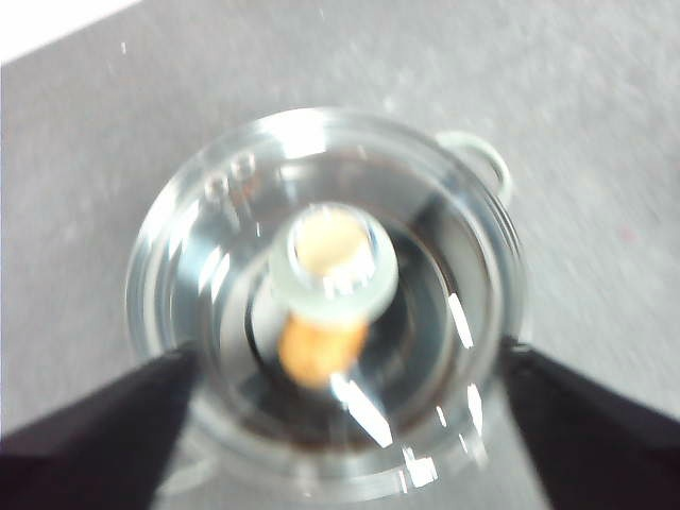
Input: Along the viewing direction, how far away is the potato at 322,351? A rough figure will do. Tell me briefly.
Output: Approximately 12 in.
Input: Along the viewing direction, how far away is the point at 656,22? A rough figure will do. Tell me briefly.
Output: Approximately 22 in.
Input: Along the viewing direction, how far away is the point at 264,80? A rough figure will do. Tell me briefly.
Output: Approximately 21 in.
